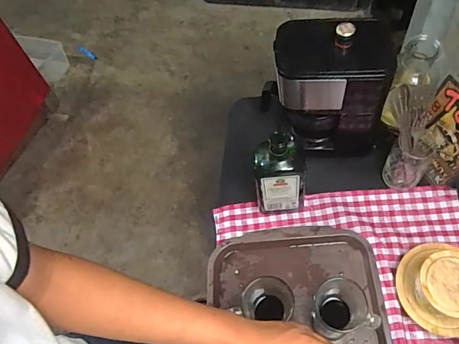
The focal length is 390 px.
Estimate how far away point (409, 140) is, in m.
0.691
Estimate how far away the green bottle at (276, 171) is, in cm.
70.0
